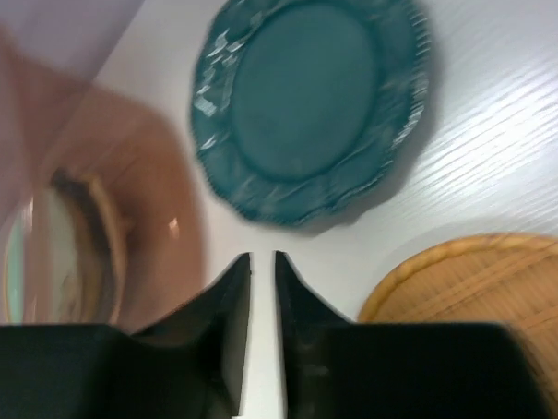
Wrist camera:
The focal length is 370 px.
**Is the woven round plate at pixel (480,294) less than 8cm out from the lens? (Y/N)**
N

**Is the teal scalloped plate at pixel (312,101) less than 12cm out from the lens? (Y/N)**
N

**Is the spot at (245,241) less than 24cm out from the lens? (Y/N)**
N

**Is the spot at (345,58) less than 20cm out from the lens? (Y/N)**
N

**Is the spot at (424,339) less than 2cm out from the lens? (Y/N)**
N

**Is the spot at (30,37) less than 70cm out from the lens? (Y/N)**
Y

